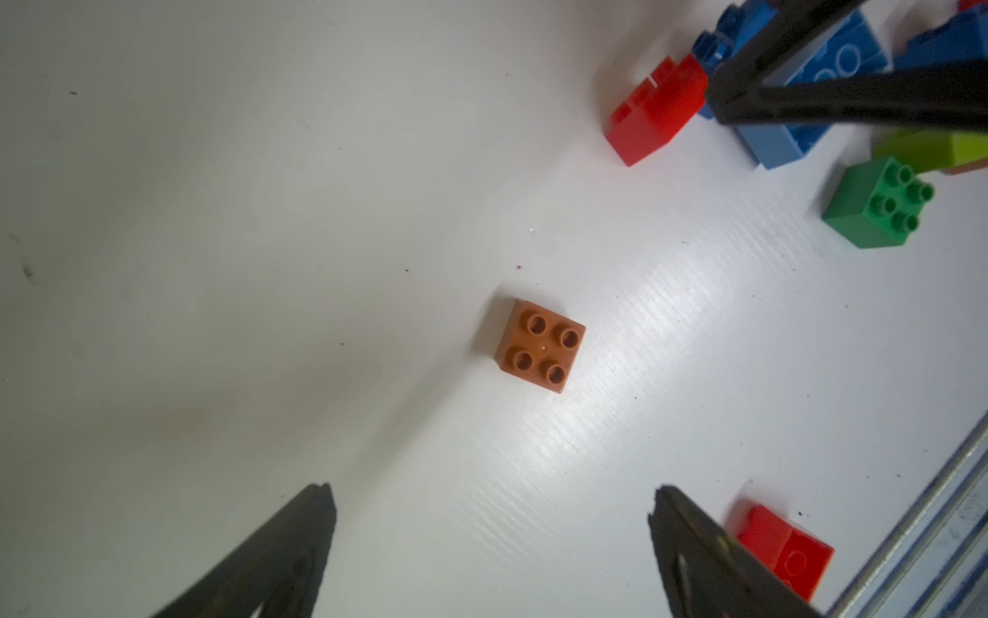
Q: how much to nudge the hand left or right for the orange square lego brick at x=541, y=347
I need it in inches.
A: right: 0.9 in
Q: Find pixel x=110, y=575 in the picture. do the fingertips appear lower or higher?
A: higher
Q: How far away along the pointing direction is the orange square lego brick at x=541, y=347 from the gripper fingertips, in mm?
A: 69 mm
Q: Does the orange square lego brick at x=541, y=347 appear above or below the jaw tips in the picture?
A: above
